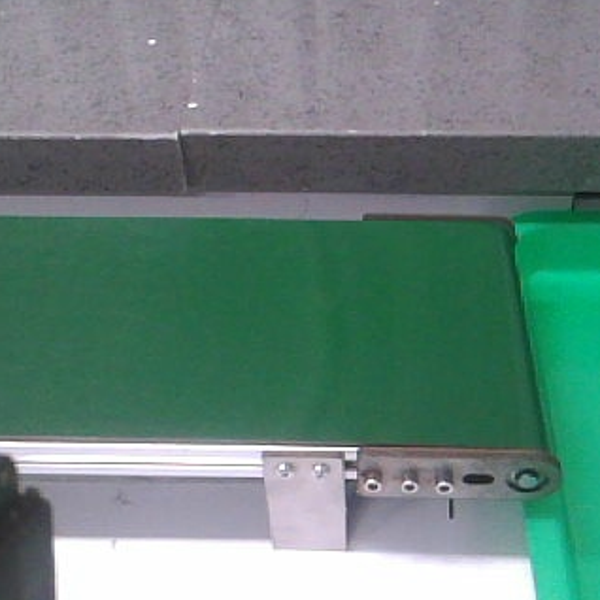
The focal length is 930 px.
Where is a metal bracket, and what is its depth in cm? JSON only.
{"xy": [302, 483], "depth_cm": 38.7}
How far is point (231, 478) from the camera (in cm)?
38.7
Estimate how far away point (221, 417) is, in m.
0.389
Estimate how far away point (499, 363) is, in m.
0.408
